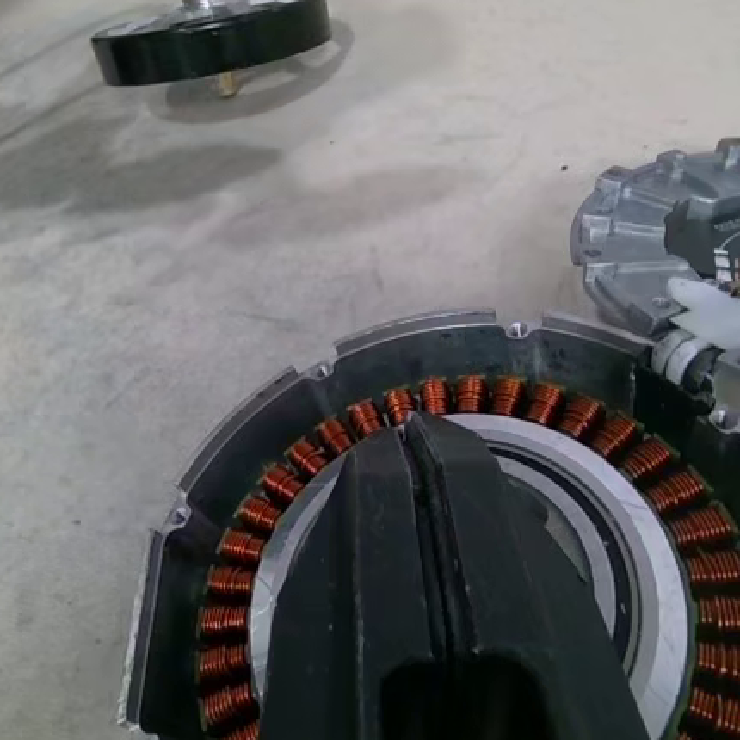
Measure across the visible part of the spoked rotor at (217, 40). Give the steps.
Physical span ≈ 7.3 cm
Endpoints: (92, 36), (320, 44)
Apparent span = sqrt((320 - 92)^2 + (44 - 36)^2) = 228 px
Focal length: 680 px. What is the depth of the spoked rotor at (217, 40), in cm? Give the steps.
Depth = focal length * physical span / apparent span = 680 * 7.3 / 228 = 21.8 cm
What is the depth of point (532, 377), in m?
0.116
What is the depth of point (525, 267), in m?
0.158
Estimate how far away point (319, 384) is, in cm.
11.9
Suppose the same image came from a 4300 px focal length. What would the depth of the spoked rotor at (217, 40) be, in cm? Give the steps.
Depth = focal length * physical span / apparent span = 4300 * 7.3 / 228 = 137.7 cm
